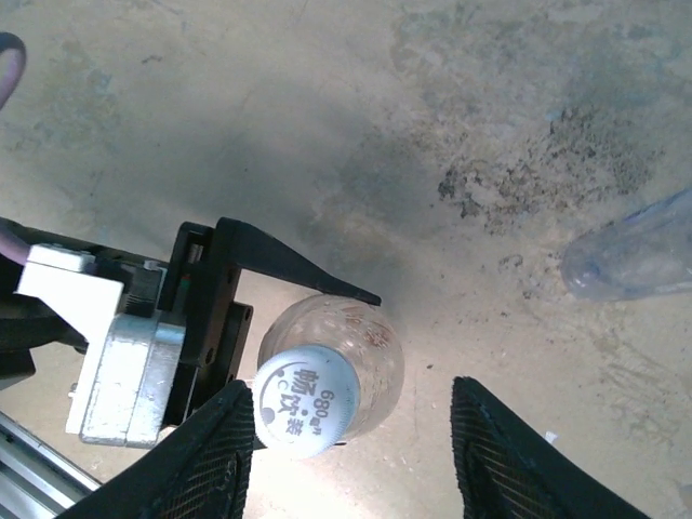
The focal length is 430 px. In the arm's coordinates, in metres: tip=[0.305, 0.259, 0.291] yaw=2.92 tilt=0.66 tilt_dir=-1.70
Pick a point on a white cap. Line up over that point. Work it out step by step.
White cap: pixel (306, 402)
Spot straight below the gripper: (359, 386)
Gap right in the image ≈ -0.014 m
Gap up in the image ≈ -0.004 m
Image right, in the arm's axes = (cos(yaw), sin(yaw)) = (cos(2.92), sin(2.92)) = (-0.976, 0.220)
Image up, in the arm's axes = (-sin(yaw), cos(yaw)) = (-0.220, -0.976)
Move = gap right × image right + gap up × image up = -0.014 × (-0.976, 0.220) + (-0.004) × (-0.220, -0.976) = (0.015, 0.001) m
Target = tip + move = (0.305, 0.259) + (0.015, 0.001) = (0.320, 0.260) m
Length of the move = √(0.015² + 0.001²) = 0.015 m
Lined up before the move (within 0.02 m)? 0.015 < 0.02, so yes
